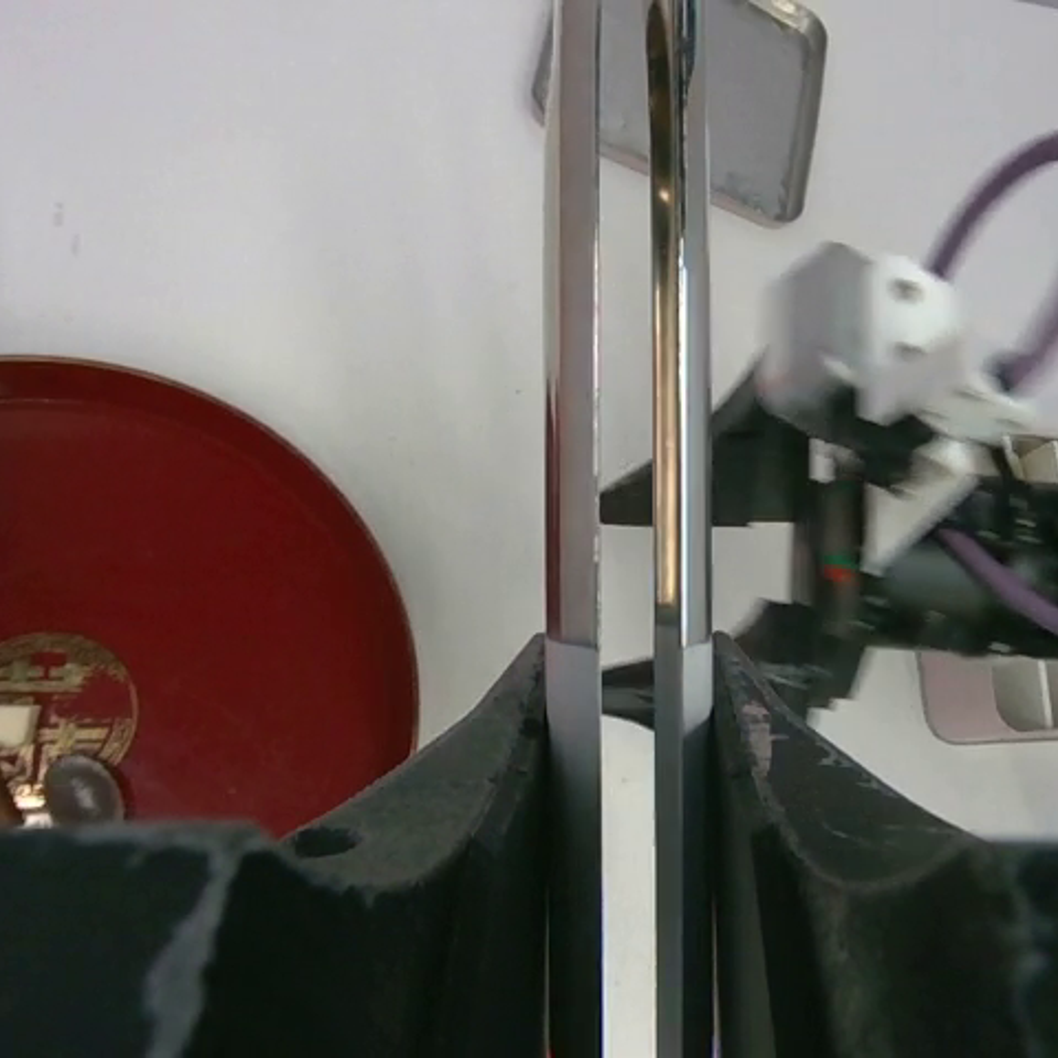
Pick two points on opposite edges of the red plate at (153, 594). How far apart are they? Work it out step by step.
Physical size ≈ 17.7 cm
Opposite edges: (14, 778), (108, 365)
Size in pixels = sqrt((108 - 14)^2 + (778 - 365)^2) = 424 px
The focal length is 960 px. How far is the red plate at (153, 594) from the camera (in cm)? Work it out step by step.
Depth = focal length * physical size / size in pixels = 960 * 17.7 / 424 = 40.1 cm
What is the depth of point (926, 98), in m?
0.71
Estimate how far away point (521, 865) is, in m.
0.09
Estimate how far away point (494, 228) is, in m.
0.54
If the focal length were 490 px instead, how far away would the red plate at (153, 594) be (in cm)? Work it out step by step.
Depth = focal length * physical size / size in pixels = 490 * 17.7 / 424 = 20.5 cm
